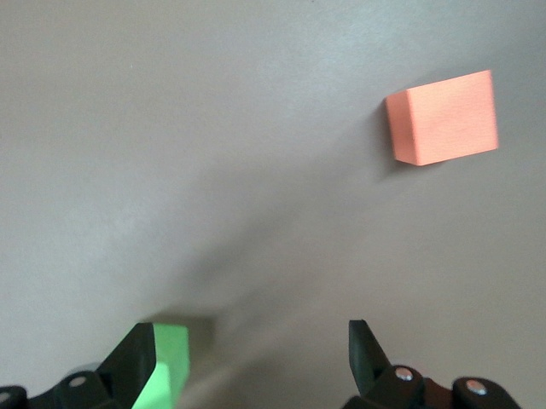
Q: If your gaze crosses the photo side to side and lands on the green block near column 159, row 394 earlier than the orange cube near column 442, row 121, which edge is it heading toward, right or left?
A: right
B: left
A: A
Q: In a pixel editor, which arrow, left or right, would you hold to drag a marker placed on the green block near column 159, row 394 over to the orange cube near column 442, row 121?
A: right
B: left
A: A
